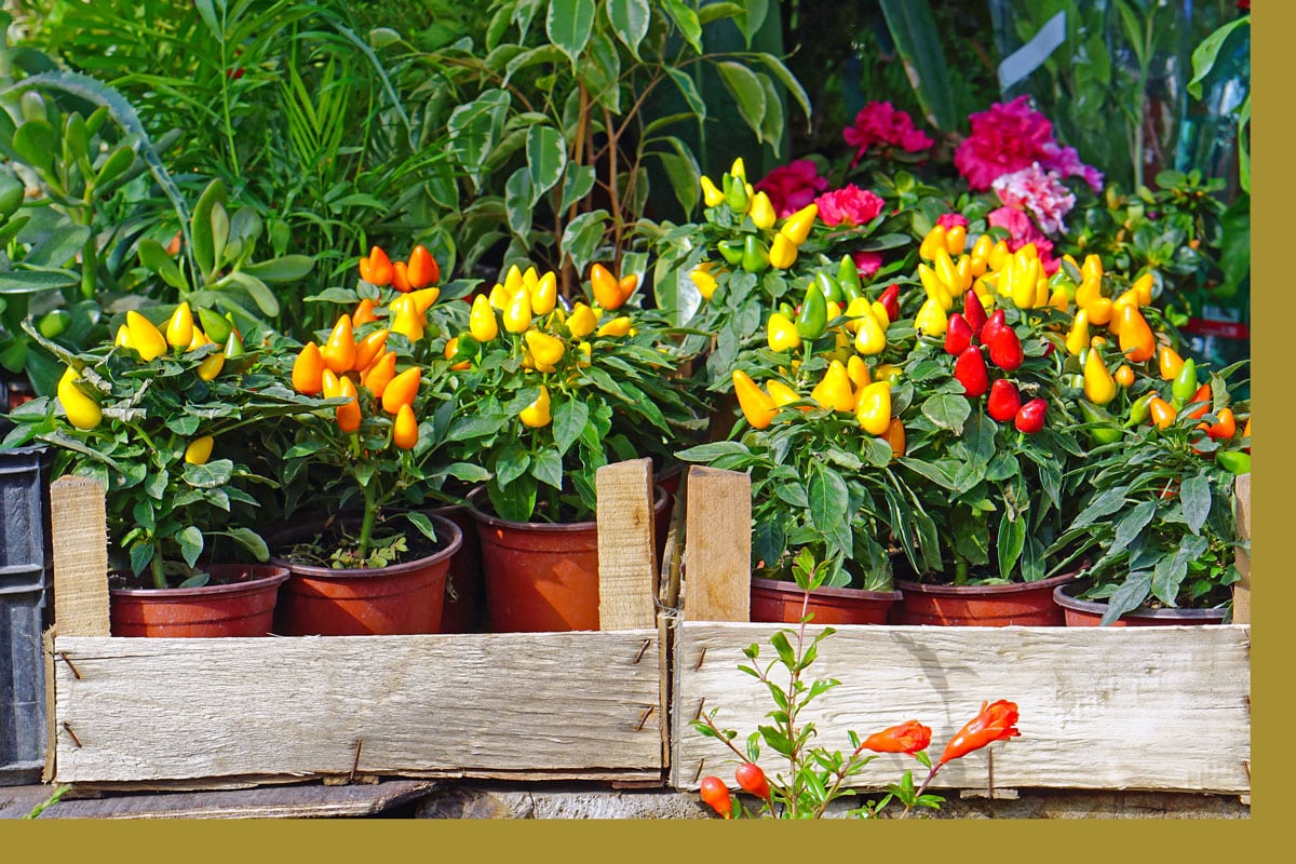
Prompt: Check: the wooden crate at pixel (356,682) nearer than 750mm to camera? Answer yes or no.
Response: No.

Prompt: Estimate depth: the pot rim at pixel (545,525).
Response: The pot rim at pixel (545,525) sits about 1261mm away.

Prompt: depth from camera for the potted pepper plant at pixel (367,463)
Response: The depth is 1217mm.

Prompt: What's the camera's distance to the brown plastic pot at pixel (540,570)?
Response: 1276mm, roughly.

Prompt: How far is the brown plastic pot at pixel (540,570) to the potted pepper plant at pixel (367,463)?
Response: About 145mm, straight-line.

